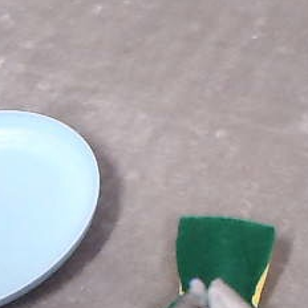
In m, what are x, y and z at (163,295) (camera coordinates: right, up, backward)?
(0.007, -0.099, -0.413)

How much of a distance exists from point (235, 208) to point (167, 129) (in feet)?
0.361

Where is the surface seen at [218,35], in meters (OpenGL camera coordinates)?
(0.066, 0.122, -0.616)

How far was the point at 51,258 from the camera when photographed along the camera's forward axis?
0.435 metres

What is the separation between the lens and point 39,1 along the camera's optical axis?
705 millimetres

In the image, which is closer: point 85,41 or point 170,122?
point 170,122

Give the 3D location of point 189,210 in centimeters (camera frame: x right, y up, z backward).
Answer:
(2.7, -4.4, -46.2)

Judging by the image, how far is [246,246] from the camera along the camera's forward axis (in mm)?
391

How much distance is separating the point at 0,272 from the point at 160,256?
0.373 feet

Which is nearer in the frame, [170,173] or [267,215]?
[267,215]

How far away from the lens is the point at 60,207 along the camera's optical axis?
0.472 meters

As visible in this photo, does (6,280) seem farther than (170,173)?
No

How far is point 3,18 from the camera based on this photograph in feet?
2.262

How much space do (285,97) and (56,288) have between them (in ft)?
0.854

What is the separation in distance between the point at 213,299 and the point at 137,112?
437mm

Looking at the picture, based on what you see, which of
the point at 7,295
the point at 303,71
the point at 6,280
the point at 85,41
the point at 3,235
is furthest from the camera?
the point at 85,41

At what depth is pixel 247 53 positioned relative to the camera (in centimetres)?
58.8

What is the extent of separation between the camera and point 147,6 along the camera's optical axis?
669 mm

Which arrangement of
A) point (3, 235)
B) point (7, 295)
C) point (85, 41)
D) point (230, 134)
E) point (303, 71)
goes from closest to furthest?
point (7, 295)
point (3, 235)
point (230, 134)
point (303, 71)
point (85, 41)

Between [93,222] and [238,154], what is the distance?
0.430ft

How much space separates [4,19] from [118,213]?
0.322 meters

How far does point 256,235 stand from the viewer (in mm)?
396

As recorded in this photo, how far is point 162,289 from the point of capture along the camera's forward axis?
416mm
